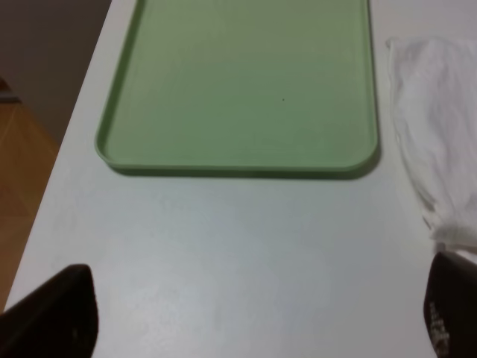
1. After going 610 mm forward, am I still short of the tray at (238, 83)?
No.
